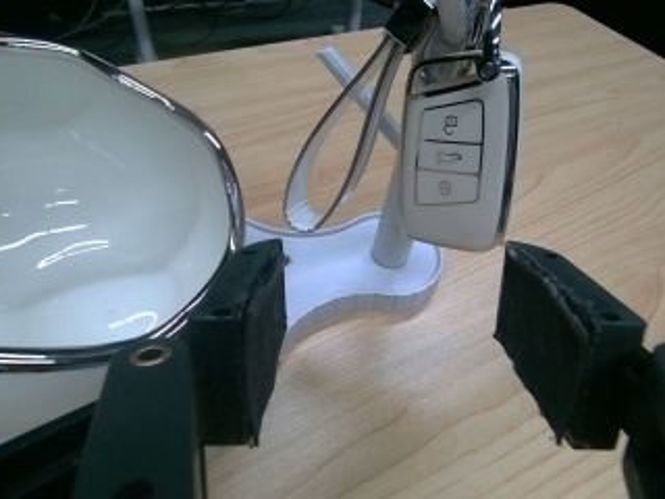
[request] Of the white stand at column 356, row 273 and the white car key fob at column 454, row 156, which sits deeper in the scene?
[A] the white car key fob
[B] the white stand
[reply] B
[request] Checking: how far is the spot at pixel column 183, row 300 from my camera right now?
[A] 43 cm
[B] 21 cm
[C] 10 cm
[D] 5 cm
[reply] B
[request] From where this photo was taken, how far away is the spot at pixel column 379, row 84?
[A] 15 cm
[B] 7 cm
[C] 32 cm
[D] 3 cm
[reply] A
[request] How much more distant from the viewpoint is the spot at pixel column 620, row 184 than the spot at pixel column 582, row 244?
[A] 3 cm
[B] 4 cm
[reply] B
[request] Which one's nearer, the spot at pixel column 543, row 63 or the spot at pixel column 146, row 117?
[A] the spot at pixel column 543, row 63
[B] the spot at pixel column 146, row 117
[reply] B
[request] Can you tell how far the spot at pixel column 127, row 287 is from the camera?
[A] 21 cm
[B] 6 cm
[C] 3 cm
[D] 11 cm
[reply] A
[request] Next, the distance between the spot at pixel column 379, row 84 and the spot at pixel column 620, row 184.
[A] 26 cm
[B] 14 cm
[reply] A
[request] How distant is the white car key fob at column 454, row 156 from the white stand at column 356, row 273?
[A] 10 cm
[B] 29 cm
[C] 17 cm
[D] 6 cm
[reply] A
